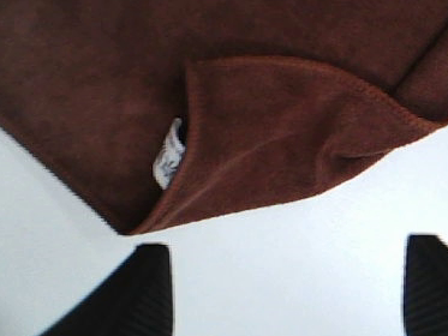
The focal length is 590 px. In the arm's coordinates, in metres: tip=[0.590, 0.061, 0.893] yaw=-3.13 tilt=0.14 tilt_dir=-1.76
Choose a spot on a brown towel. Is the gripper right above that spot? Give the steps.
Brown towel: pixel (314, 13)
Spot straight below the gripper: (266, 121)
Error right in the image ≈ 0.022 m
Error up in the image ≈ 0.048 m
Image right, in the arm's axes = (cos(yaw), sin(yaw)) = (cos(-3.13), sin(-3.13)) = (-1.000, -0.012)
Image up, in the arm's axes = (-sin(yaw), cos(yaw)) = (0.012, -1.000)
Move = error right × image right + error up × image up = 0.022 × (-1.000, -0.012) + 0.048 × (0.012, -1.000) = (-0.021, -0.048) m
New position = tip + move = (0.590, 0.061) + (-0.021, -0.048) = (0.569, 0.013) m
Distance to move = √((-0.021)² + (-0.048)²) = 0.052 m
Lined up (within 0.02 m)? 0.052 ≥ 0.02, so no
